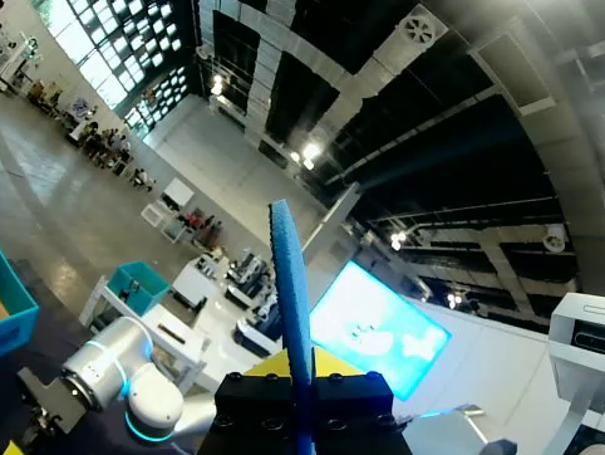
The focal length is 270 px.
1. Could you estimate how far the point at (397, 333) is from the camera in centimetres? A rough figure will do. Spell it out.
One hundred seventy-four centimetres.
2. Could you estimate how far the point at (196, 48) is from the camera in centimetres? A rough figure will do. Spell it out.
Six hundred eighty-nine centimetres.
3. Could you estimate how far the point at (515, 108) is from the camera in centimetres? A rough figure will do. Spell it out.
Two hundred eighty-six centimetres.
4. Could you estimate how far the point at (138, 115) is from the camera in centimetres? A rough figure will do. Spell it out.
Seven hundred fifty-five centimetres.
